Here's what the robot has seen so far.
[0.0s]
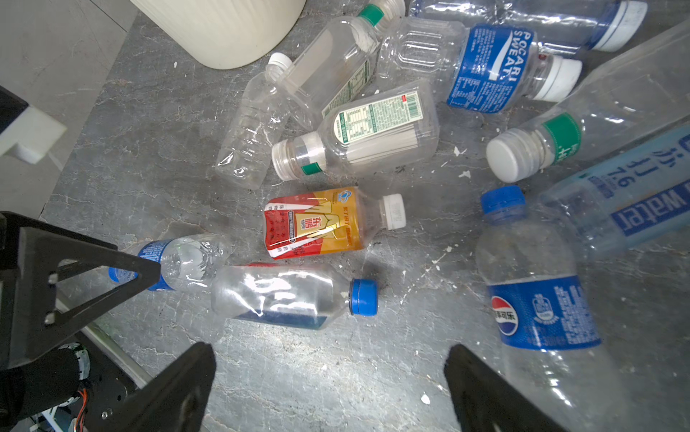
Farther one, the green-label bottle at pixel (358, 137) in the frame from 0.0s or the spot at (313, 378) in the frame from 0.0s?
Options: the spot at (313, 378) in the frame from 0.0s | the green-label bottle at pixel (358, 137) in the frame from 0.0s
the spot at (313, 378) in the frame from 0.0s
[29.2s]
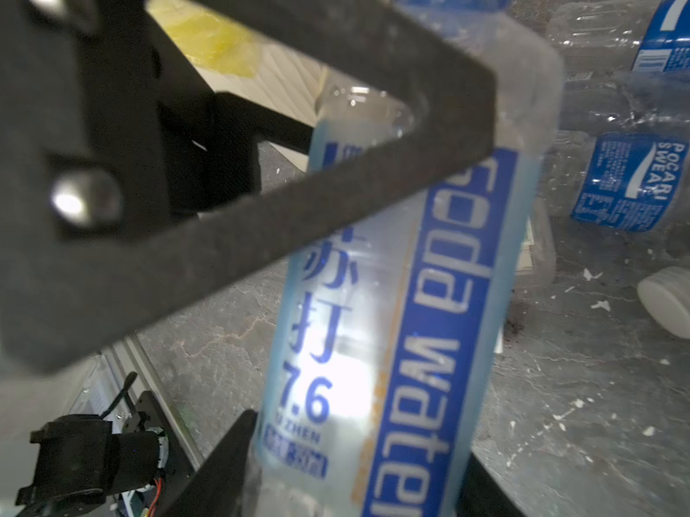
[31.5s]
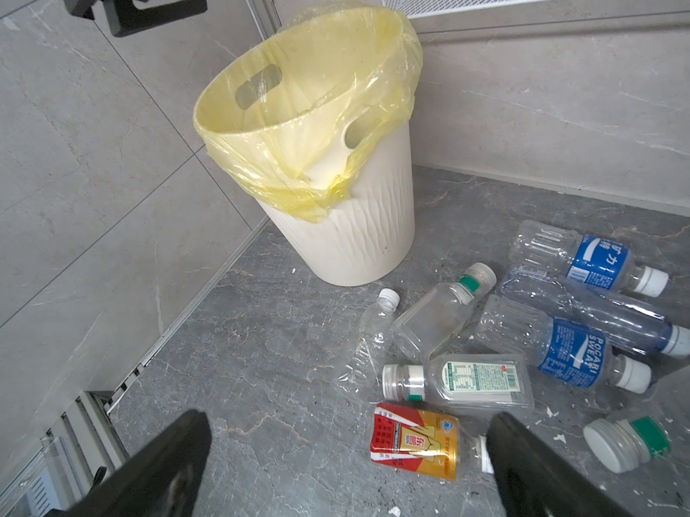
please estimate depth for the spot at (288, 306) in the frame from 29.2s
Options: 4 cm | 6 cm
6 cm
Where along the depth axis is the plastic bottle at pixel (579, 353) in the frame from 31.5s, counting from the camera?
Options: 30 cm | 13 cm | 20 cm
30 cm
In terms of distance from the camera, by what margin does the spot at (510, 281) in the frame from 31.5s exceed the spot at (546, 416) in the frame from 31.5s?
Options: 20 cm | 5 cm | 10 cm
5 cm
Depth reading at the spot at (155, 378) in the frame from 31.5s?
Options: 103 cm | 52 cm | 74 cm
52 cm
